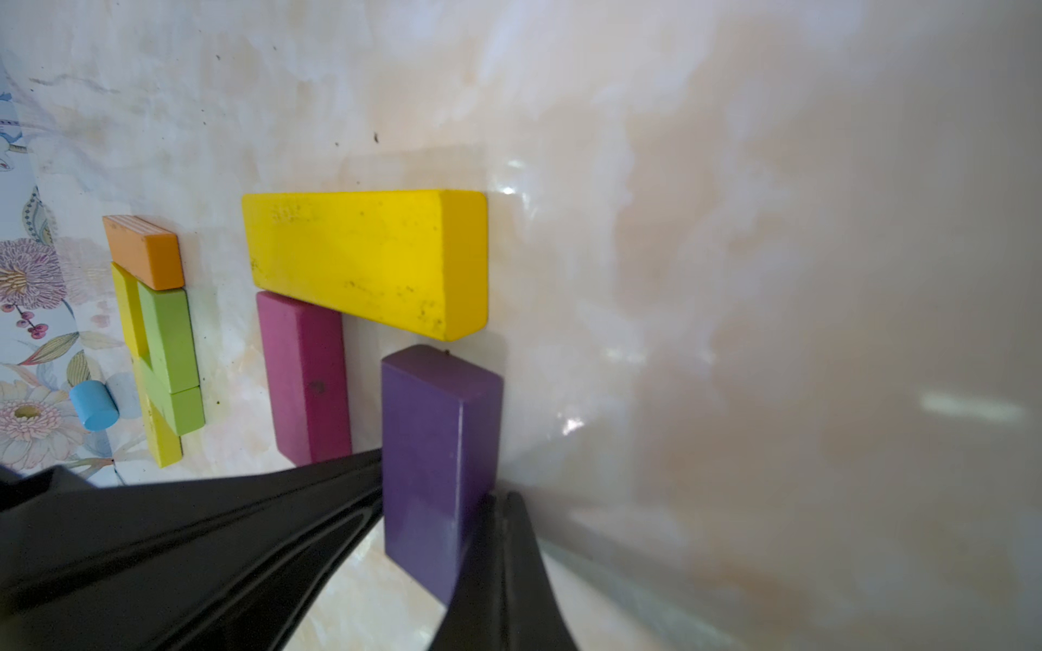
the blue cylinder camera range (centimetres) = 42.8
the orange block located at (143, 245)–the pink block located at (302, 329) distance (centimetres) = 16.4
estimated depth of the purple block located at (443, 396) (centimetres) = 8.0
